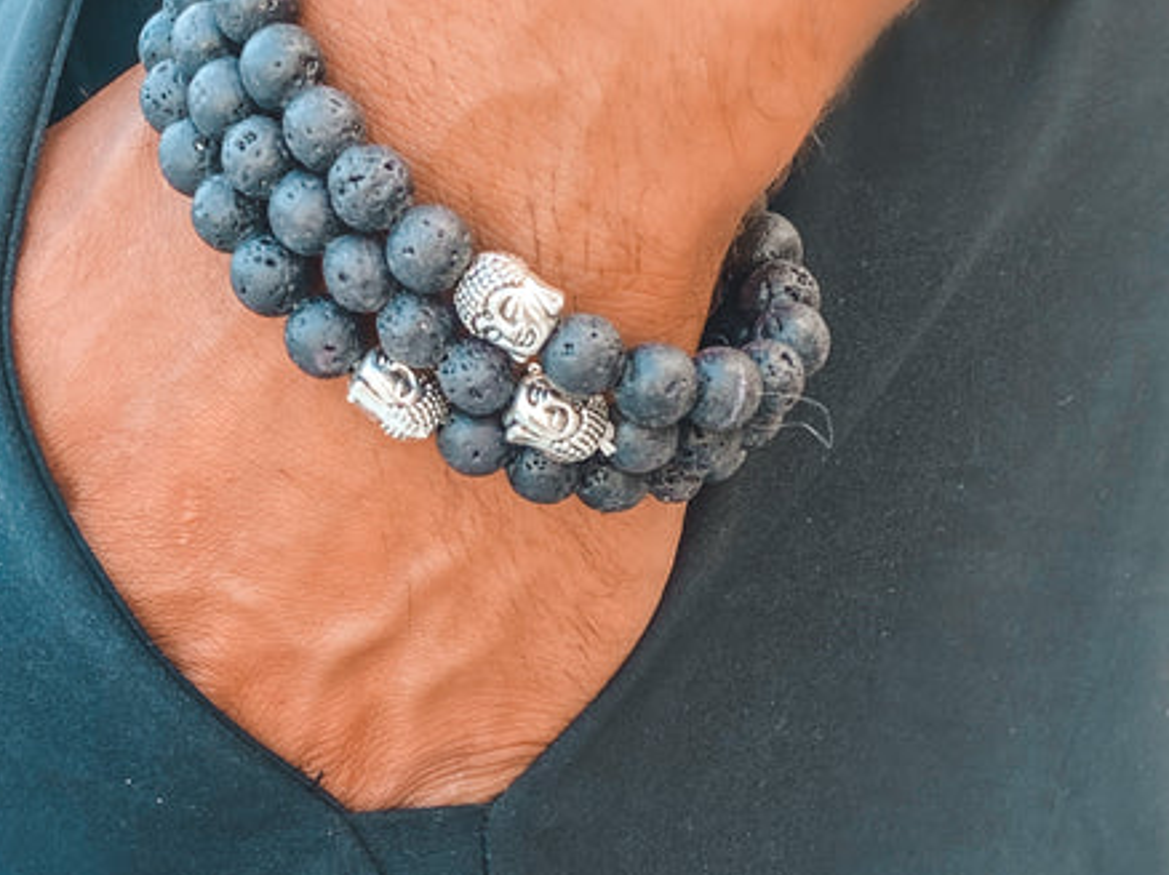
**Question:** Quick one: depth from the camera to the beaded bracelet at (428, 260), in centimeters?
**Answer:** about 27 centimeters

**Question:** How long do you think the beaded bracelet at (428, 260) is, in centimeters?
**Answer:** about 8 centimeters

